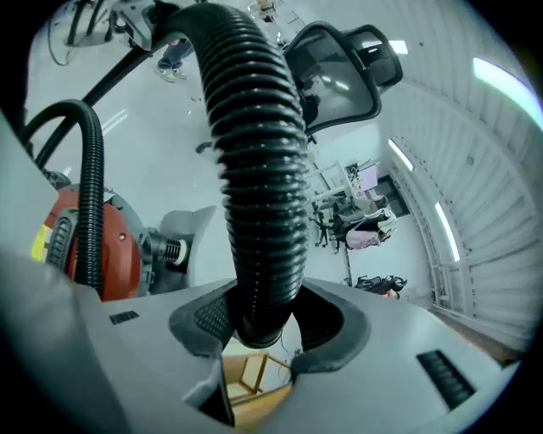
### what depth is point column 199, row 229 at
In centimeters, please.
27.5 cm

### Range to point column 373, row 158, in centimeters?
351.6 cm

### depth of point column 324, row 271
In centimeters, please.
197.5 cm

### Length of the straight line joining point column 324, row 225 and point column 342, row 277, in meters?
2.001 m

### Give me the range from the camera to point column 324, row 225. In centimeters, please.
204.0 cm

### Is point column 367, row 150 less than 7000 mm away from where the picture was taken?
yes

